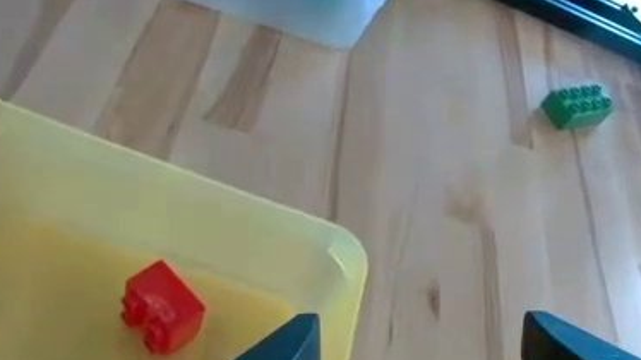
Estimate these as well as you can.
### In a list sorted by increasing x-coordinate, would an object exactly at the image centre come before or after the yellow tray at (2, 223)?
after

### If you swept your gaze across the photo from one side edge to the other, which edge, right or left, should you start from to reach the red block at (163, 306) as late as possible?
right

